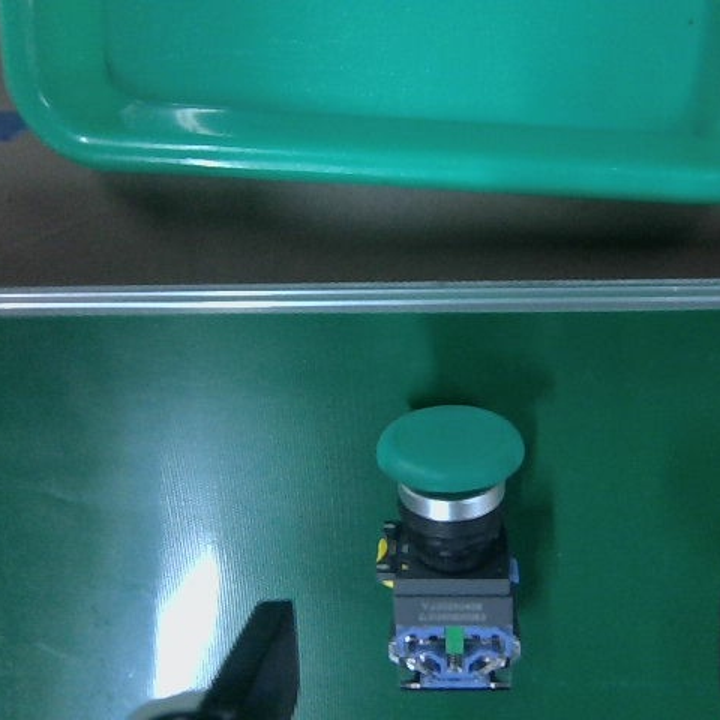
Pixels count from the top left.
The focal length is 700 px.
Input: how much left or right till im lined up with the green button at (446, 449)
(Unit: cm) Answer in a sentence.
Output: To line the gripper up with the green button at (446, 449), it needs to move 1.3 cm to the left.
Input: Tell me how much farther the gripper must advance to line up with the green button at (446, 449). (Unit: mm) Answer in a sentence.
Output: The approach-axis offset between the TCP and the green button at (446, 449) is 30 mm.
